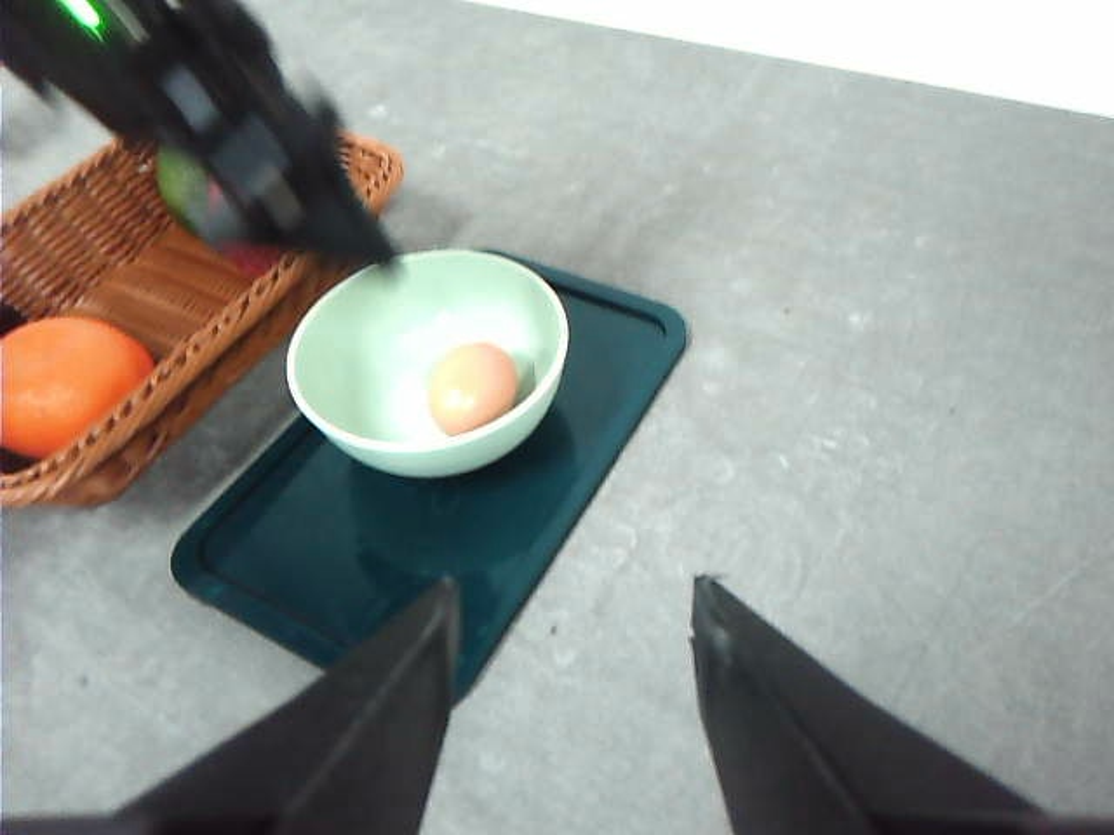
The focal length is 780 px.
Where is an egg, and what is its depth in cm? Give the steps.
Location: (474, 381)
Edges: (428, 400), (516, 371)
Span in pixels = √((516 - 428)² + (400 - 371)²) = 93 px
True span ≈ 4.6 cm
Distance = focal length × true span / span in pixels = 780 × 4.6 / 93 = 38.6 cm
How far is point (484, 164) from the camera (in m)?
0.576
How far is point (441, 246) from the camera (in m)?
0.519
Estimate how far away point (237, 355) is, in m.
0.429
